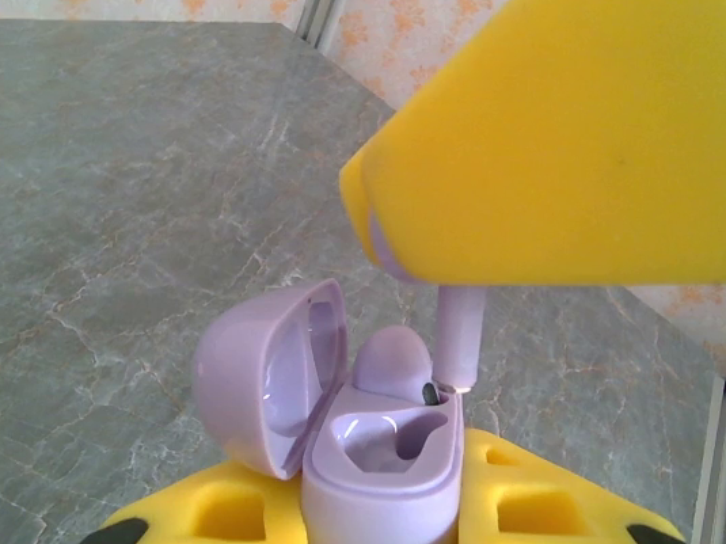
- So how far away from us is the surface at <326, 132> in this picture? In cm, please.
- Approx. 57.9 cm.
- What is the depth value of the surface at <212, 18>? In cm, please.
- Approx. 66.6 cm.
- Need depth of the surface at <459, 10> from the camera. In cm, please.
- Approx. 66.6 cm.
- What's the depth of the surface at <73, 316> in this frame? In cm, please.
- Approx. 30.4 cm.
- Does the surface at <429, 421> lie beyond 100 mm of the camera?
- Nope.
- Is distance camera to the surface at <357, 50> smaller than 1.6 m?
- Yep.
